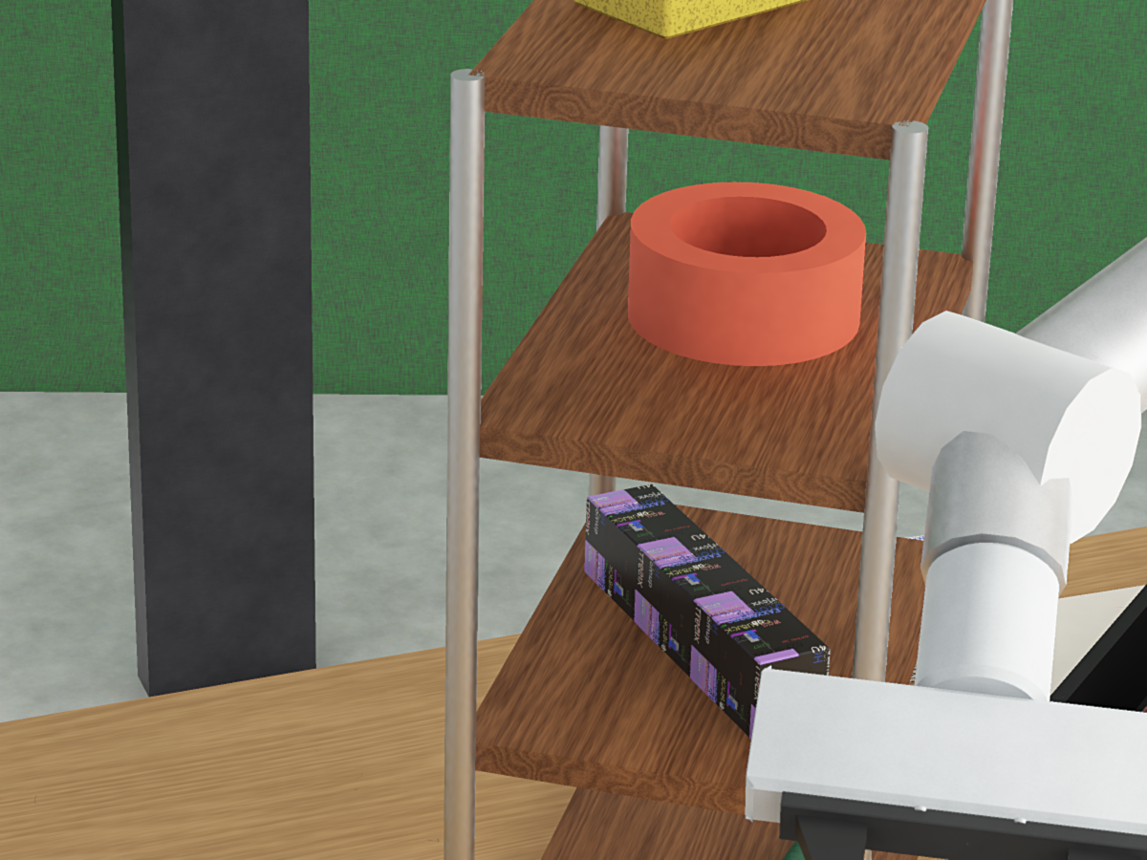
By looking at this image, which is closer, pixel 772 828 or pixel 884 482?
pixel 884 482

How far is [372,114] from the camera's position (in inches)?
164.68

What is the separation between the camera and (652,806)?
5.938 ft

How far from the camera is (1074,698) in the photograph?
182.0 centimetres

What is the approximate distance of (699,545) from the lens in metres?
1.637

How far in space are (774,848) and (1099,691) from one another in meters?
0.224

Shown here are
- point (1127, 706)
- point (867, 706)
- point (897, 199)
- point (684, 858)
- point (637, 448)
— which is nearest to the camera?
point (867, 706)

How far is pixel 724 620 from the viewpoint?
1569 millimetres

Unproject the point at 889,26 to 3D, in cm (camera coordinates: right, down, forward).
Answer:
(14.3, -18.3, 147.3)

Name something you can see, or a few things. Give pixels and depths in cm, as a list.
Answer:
- box [694,599]: 158.7 cm

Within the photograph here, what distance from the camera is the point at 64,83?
163.40 inches

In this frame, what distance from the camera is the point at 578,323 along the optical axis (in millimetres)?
1579

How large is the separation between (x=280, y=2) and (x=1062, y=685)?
1721 millimetres

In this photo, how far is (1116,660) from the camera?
1.877 m

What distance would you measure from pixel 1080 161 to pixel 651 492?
8.727ft

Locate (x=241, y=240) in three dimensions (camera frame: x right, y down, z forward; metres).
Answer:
(-0.351, -0.201, 3.434)

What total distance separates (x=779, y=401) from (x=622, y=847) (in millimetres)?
367

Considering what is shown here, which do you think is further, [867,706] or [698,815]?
[698,815]
